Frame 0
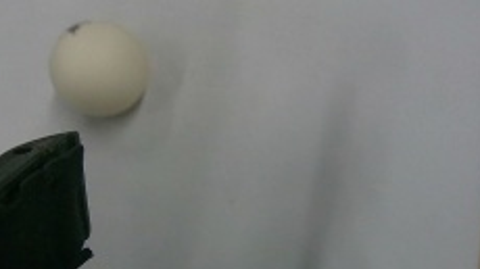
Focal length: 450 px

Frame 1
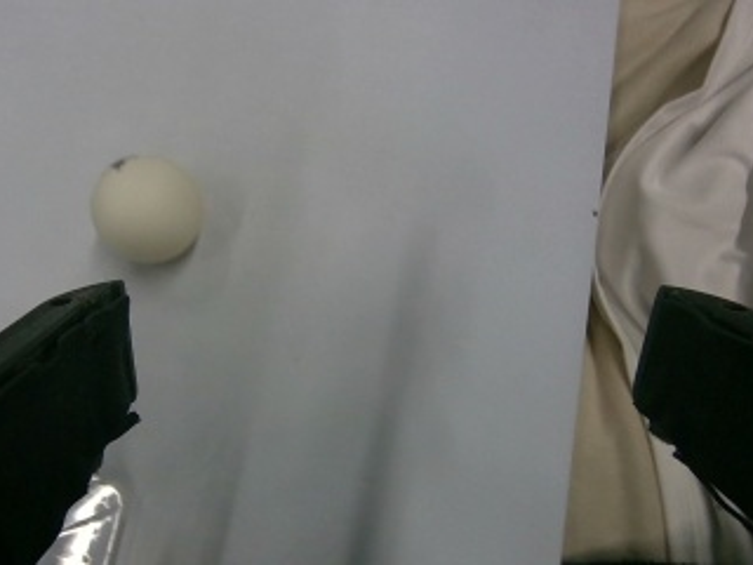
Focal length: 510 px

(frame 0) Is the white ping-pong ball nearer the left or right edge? left
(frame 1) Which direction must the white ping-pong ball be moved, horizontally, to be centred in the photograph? right
